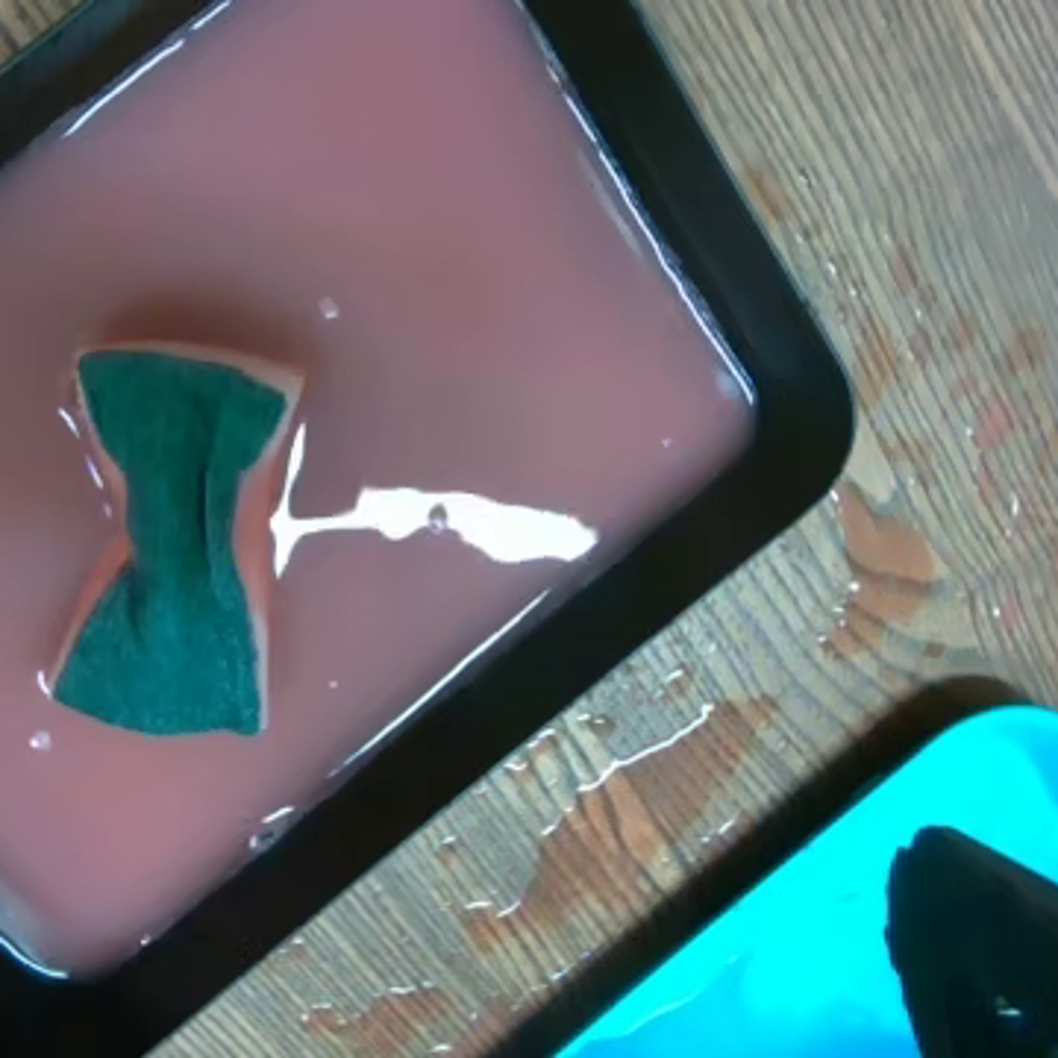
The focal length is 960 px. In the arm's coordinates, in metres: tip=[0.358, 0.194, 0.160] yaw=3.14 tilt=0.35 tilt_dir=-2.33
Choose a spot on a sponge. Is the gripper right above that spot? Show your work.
Sponge: at (186, 407)
Going straight down, the gripper lands at: (276, 537)
Error right in the image ≈ -0.021 m
Error up in the image ≈ 0.036 m
Image right, in the arm's axes = (cos(yaw), sin(yaw)) = (cos(3.14), sin(3.14)) = (-1.000, 0.002)
Image up, in the arm's axes = (-sin(yaw), cos(yaw)) = (-0.002, -1.000)
Move = error right * image right + error up * image up = -0.021 * (-1.000, 0.002) + 0.036 * (-0.002, -1.000) = (0.021, -0.036) m
Goal = tip + move = (0.358, 0.194) + (0.021, -0.036) = (0.379, 0.158) m
Distance to move = sqrt(0.021^2 + (-0.036)^2) = 0.042 m
Lined up (within 0.02 m)? 0.042 >= 0.02, so no
